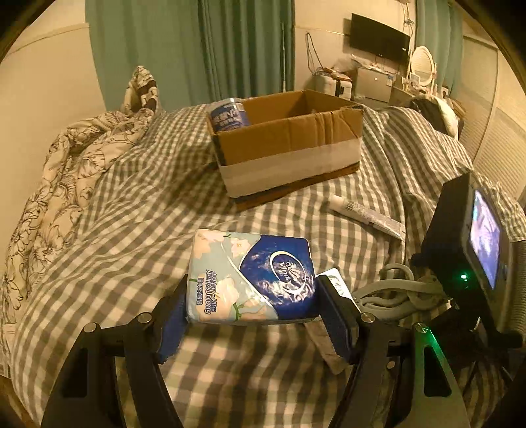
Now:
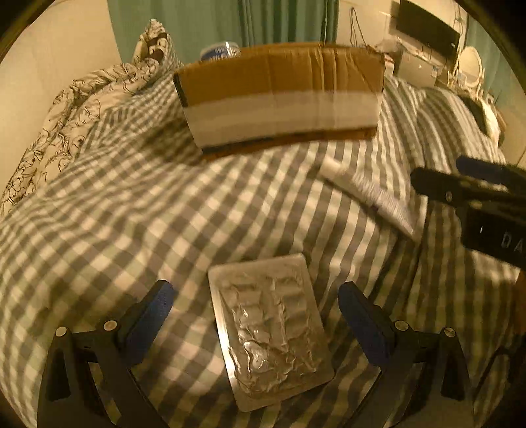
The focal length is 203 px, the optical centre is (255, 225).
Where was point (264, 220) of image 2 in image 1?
hidden
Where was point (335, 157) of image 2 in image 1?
[336, 193]
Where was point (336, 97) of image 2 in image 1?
[332, 148]
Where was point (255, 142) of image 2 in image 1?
[275, 189]
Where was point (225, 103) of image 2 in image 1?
[256, 162]
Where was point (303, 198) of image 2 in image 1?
[324, 228]
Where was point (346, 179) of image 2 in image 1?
[348, 209]
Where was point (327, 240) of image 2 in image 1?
[346, 253]
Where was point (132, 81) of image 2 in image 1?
[133, 131]
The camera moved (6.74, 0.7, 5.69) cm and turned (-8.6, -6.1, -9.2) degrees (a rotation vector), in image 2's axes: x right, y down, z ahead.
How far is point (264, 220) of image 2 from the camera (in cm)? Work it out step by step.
Same point in image 1: hidden, so can't triangulate
Estimated depth: about 15.2 cm
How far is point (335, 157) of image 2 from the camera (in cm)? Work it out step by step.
Same point in image 1: (336, 193)
Lens distortion: too large to triangulate
Estimated depth: about 18.5 cm
